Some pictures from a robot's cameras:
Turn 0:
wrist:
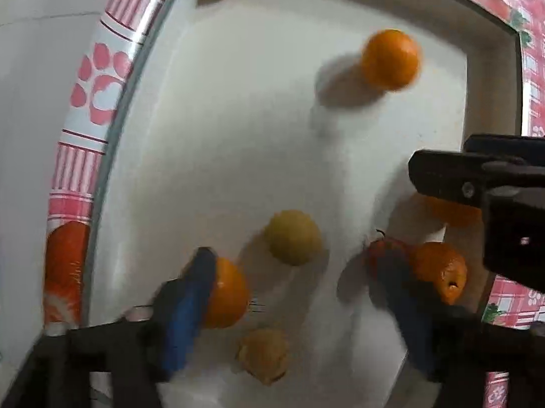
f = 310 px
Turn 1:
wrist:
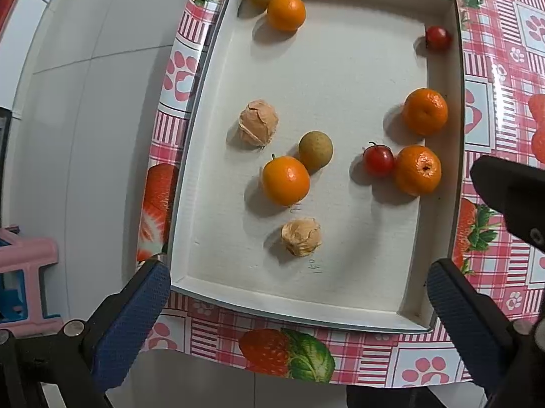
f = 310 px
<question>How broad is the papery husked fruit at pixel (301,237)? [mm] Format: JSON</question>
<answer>{"answer_mm": 30}</answer>
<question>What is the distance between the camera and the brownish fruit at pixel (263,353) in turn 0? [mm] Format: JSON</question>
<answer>{"answer_mm": 133}</answer>
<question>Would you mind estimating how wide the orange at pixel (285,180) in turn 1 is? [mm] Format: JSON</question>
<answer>{"answer_mm": 35}</answer>
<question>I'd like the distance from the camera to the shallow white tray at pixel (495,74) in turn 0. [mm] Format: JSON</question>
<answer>{"answer_mm": 172}</answer>
